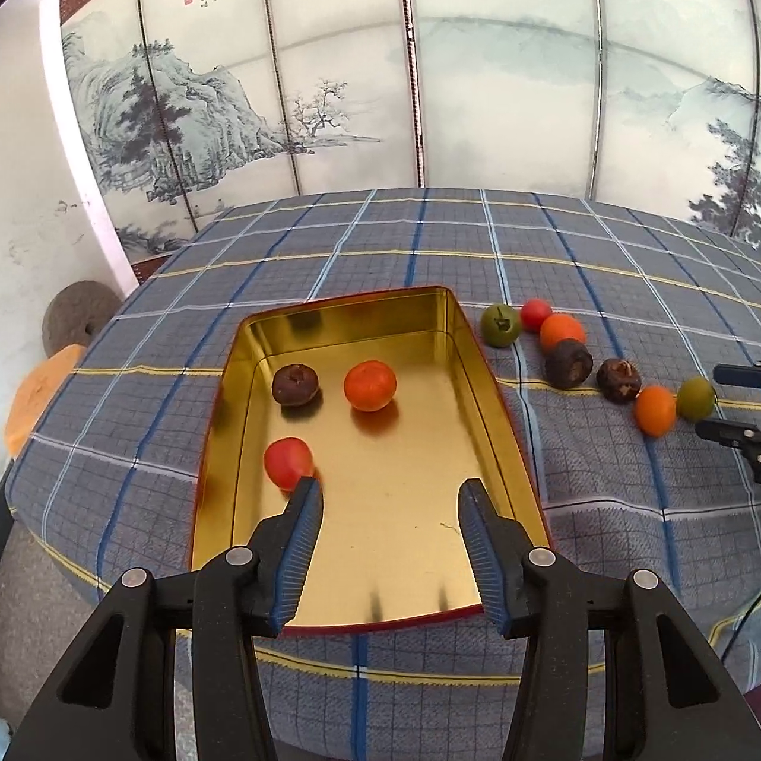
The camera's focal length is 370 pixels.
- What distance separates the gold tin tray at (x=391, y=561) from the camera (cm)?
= 19.2
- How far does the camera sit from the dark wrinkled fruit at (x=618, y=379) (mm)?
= 241
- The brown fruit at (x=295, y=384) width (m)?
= 0.036
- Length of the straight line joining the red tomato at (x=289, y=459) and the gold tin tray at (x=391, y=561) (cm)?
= 8.4
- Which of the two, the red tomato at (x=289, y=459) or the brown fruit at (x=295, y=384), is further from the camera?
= brown fruit
